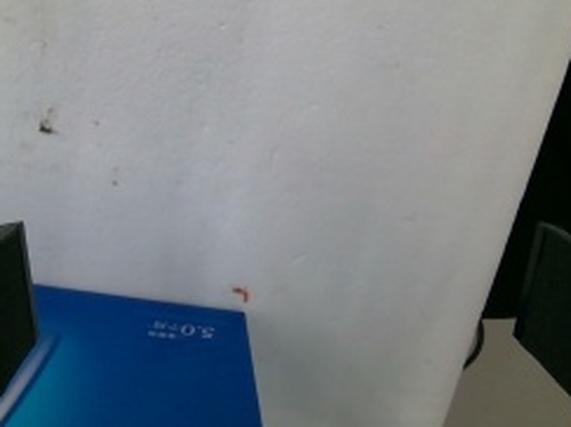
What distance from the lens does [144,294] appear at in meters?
0.280

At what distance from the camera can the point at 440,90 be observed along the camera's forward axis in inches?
10.75

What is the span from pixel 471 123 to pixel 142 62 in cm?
17.2

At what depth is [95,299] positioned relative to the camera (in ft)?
0.877

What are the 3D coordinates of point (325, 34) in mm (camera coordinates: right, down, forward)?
(19, -88, 256)

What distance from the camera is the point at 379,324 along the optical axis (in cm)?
31.0

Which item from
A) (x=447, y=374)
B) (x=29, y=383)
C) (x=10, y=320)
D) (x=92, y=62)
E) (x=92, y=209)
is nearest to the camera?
(x=10, y=320)

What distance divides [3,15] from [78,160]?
7.6 centimetres

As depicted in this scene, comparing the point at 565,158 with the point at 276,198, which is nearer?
the point at 276,198

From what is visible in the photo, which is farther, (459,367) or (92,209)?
(459,367)

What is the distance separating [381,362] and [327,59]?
0.597ft

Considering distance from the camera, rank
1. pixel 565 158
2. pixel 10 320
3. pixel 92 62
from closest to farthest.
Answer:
pixel 10 320 → pixel 92 62 → pixel 565 158

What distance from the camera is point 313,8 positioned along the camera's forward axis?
0.251m

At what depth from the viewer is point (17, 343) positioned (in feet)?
0.282

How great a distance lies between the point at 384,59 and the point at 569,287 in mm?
195

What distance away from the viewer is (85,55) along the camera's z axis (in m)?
0.240

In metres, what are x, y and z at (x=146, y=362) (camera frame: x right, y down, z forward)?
(-0.062, 0.067, 0.222)

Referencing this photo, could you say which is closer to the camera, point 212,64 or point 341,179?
point 212,64

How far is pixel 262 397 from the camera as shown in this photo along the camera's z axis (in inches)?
12.25

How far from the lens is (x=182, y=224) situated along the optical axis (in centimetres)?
27.2

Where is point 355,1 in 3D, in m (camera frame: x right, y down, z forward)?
(0.033, -0.102, 0.254)

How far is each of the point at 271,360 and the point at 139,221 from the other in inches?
4.53

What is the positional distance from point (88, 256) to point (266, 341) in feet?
0.375
